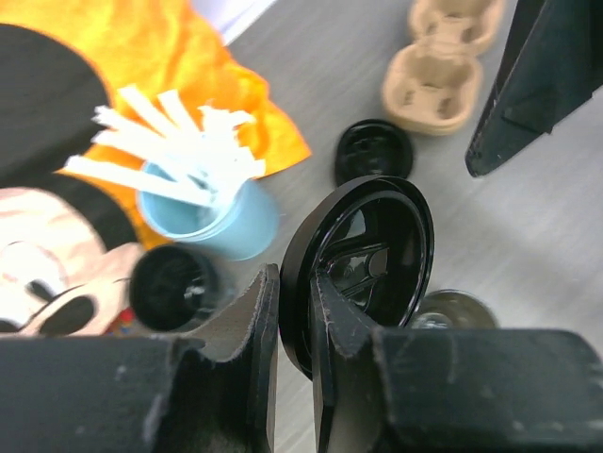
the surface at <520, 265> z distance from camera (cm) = 43.4
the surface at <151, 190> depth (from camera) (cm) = 36.3
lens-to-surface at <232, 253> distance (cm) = 44.3
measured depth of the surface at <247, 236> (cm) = 41.8
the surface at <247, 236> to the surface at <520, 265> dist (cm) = 32.2
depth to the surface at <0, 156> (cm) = 30.9
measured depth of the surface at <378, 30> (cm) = 53.6
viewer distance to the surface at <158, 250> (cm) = 38.3
